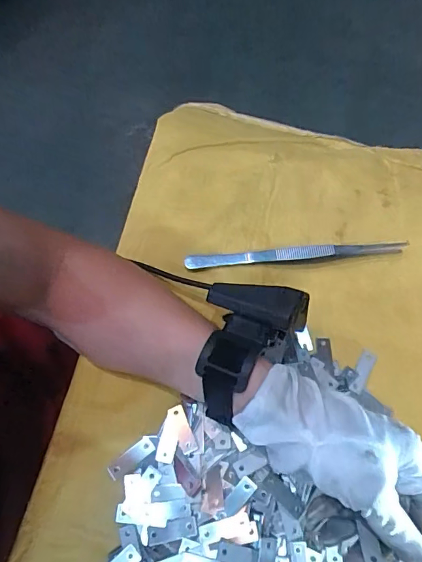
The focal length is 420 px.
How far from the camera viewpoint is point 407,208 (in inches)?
14.73

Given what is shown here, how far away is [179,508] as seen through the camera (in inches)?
11.79

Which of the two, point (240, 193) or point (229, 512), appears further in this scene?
point (240, 193)

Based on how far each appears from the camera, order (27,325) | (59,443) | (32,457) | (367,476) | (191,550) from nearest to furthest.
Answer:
1. (367,476)
2. (191,550)
3. (59,443)
4. (32,457)
5. (27,325)

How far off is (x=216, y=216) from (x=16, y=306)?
7.17 inches

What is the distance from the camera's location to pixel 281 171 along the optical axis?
0.388 meters

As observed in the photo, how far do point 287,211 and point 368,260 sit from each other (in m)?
0.084

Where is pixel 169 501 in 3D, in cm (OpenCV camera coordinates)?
(-3.0, 15.8, 30.2)

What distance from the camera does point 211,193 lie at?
0.390 meters

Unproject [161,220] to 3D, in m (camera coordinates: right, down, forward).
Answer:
(-0.045, -0.056, 0.389)

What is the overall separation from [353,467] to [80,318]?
0.203 meters

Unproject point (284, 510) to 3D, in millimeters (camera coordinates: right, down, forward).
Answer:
(51, 160, 294)

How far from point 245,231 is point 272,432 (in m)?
0.187

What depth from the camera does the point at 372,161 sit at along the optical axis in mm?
396

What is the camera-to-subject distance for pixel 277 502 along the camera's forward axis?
0.296 metres

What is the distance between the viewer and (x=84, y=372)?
347 mm

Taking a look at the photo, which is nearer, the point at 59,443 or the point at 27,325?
the point at 59,443

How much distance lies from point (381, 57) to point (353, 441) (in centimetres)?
140.8

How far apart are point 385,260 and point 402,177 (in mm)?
90

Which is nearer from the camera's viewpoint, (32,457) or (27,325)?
(32,457)

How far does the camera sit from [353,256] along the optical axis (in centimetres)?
37.2

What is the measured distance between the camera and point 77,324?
311 mm

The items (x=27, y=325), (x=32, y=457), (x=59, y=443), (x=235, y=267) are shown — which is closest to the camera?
(x=59, y=443)
